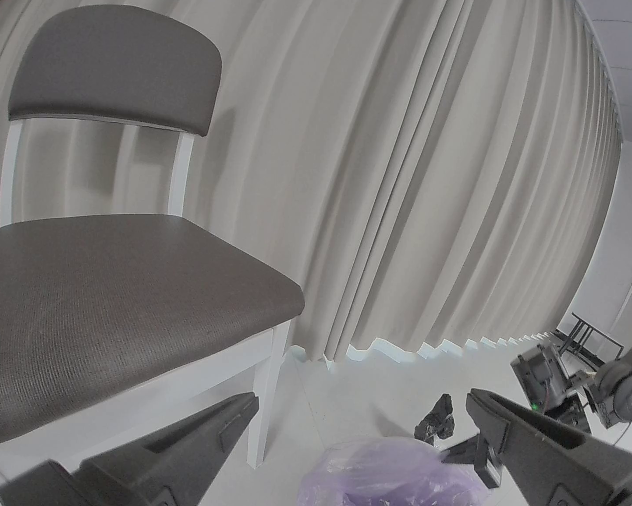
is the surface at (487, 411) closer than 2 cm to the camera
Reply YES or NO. NO.
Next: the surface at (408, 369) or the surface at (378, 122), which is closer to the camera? surface at (378, 122)
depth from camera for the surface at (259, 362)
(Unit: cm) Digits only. 28.3
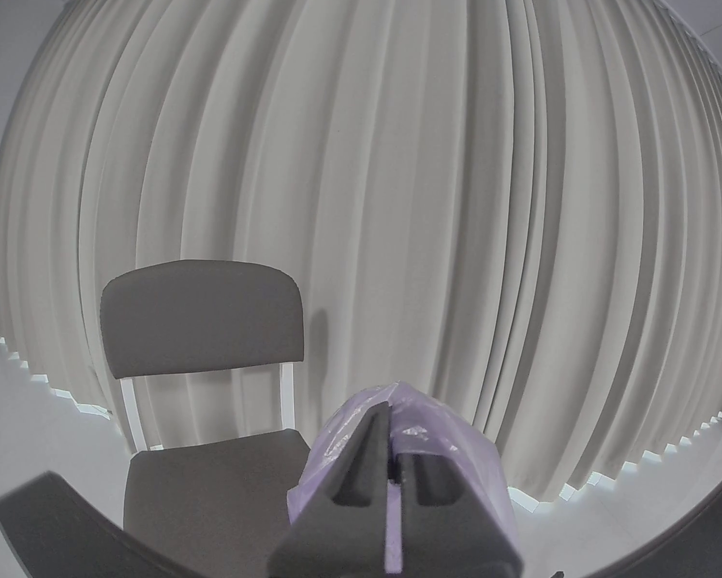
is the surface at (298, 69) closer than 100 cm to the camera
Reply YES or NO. YES.
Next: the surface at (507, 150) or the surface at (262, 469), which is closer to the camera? surface at (262, 469)
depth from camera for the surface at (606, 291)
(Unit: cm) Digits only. 54.1
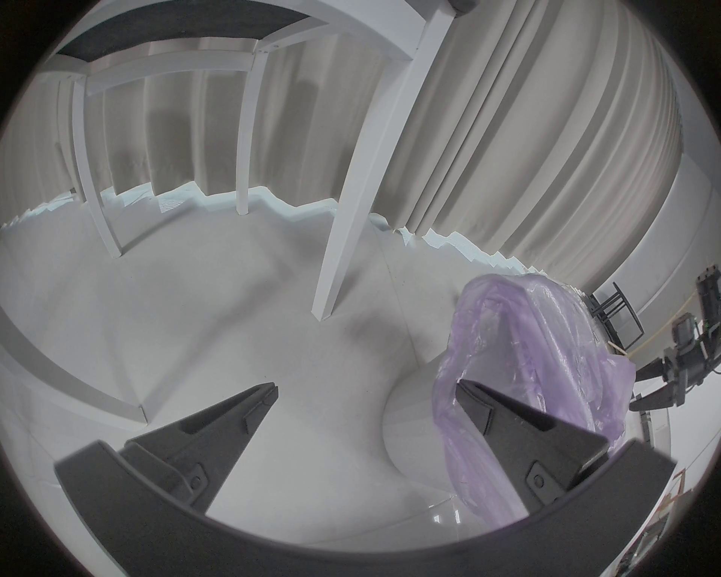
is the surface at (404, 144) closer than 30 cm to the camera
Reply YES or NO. NO.
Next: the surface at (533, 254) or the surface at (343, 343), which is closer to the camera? surface at (343, 343)
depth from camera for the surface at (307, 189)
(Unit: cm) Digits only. 49.6
